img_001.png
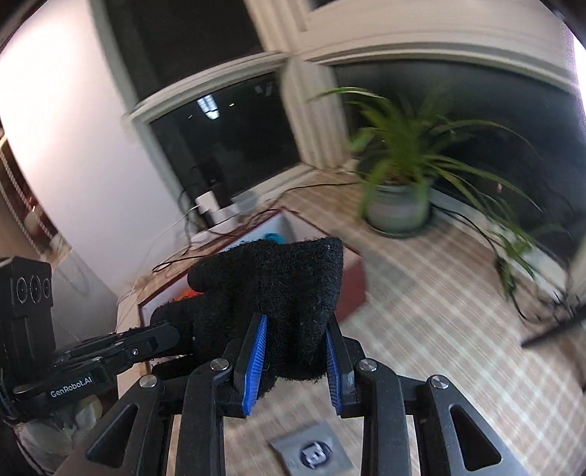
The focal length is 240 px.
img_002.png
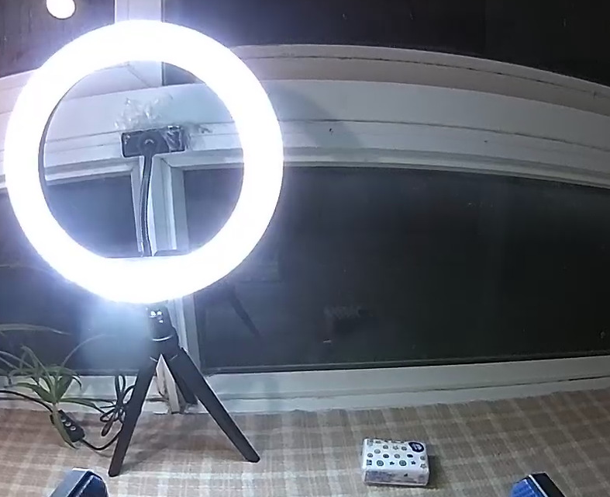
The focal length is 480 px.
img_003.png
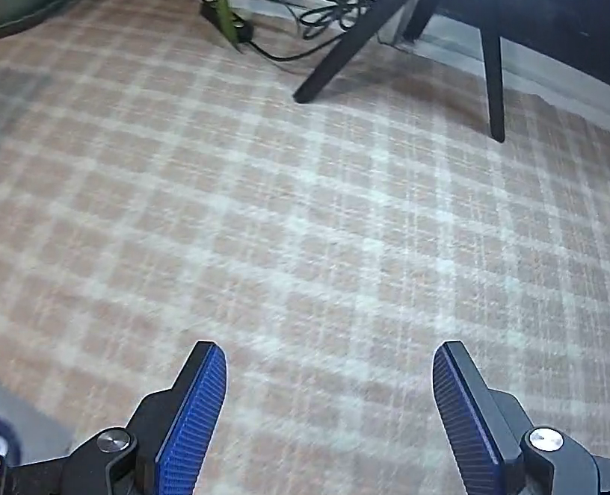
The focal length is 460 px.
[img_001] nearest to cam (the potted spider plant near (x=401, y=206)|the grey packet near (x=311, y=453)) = The grey packet.
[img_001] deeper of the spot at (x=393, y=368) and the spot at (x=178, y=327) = The spot at (x=393, y=368).
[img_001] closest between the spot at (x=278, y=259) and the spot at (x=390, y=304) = The spot at (x=278, y=259).
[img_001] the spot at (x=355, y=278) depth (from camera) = 11.2 inches.
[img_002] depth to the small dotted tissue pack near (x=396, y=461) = 18.6 inches.
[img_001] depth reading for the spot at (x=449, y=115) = 12.2 inches.
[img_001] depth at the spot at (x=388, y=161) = 12.1 inches.
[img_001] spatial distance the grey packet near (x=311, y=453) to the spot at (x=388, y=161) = 15.2 inches.
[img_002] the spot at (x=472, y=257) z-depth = 24.8 inches.
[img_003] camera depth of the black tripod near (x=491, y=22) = 11.2 inches.
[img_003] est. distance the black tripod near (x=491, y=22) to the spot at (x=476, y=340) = 8.7 inches.
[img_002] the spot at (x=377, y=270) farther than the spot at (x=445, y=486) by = 6.4 inches.
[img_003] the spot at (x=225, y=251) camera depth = 10.1 inches.
